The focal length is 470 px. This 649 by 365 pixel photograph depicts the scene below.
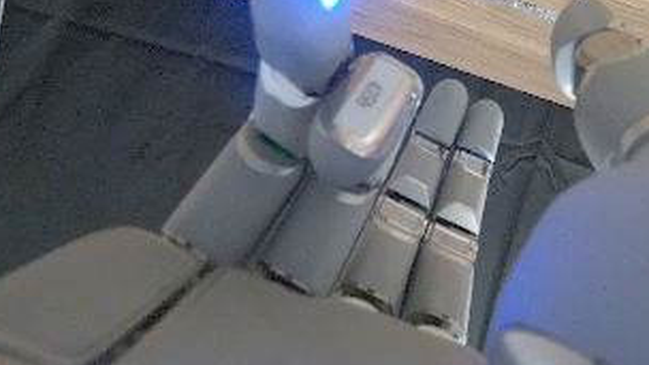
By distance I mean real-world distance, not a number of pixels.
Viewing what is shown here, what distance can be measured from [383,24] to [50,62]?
46.9cm

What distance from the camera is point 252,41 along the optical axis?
68.4 centimetres

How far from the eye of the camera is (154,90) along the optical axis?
0.70 m

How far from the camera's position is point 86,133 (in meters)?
0.72

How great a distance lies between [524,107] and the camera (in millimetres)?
645

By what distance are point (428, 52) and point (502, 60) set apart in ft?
0.34

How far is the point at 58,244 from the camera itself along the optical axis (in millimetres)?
740

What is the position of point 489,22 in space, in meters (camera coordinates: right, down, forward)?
(0.164, -0.145, 0.445)

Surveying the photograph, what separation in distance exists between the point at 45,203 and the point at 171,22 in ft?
0.98

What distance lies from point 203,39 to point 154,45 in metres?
0.07

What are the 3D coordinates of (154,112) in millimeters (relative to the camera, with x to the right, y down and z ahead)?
(-231, -91, 708)

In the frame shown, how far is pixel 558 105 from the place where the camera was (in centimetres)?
63.9

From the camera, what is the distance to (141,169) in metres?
0.72

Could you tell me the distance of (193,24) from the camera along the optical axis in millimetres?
690

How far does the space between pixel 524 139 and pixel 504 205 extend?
93 mm

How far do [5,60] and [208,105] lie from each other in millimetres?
277

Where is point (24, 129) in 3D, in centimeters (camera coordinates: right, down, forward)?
(-40.9, -6.8, 72.9)

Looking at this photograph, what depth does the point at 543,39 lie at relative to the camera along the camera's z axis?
43.8 cm
